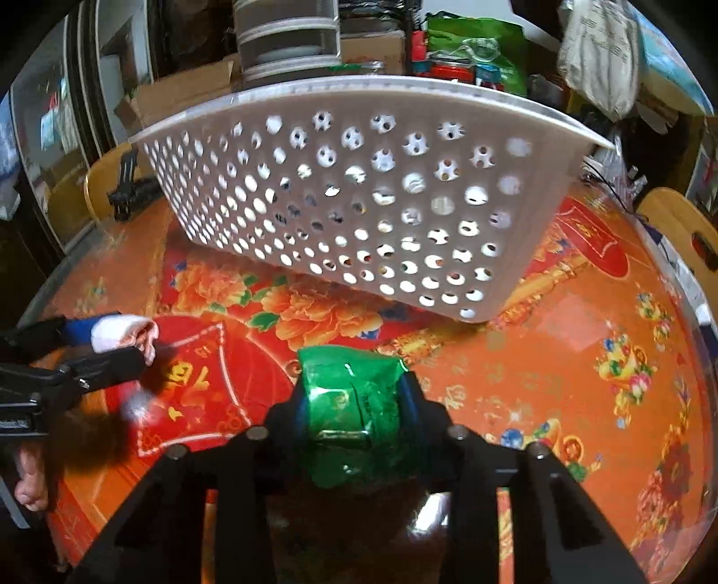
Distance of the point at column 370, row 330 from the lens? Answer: Approx. 16.2 cm.
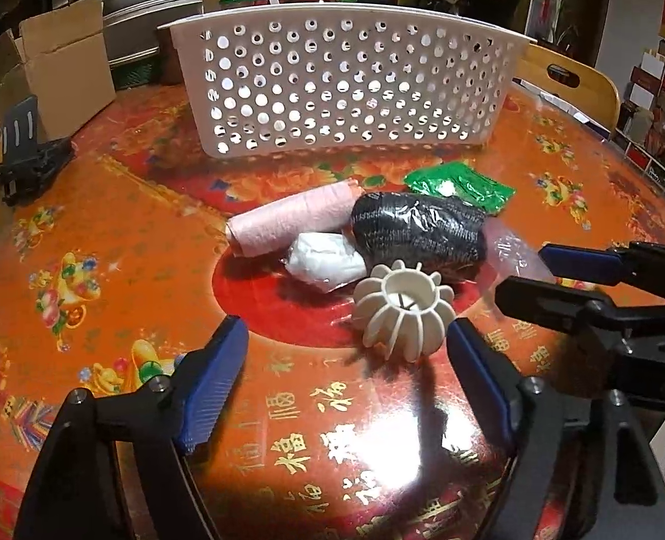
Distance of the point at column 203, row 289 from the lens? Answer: Approx. 17.2 cm.
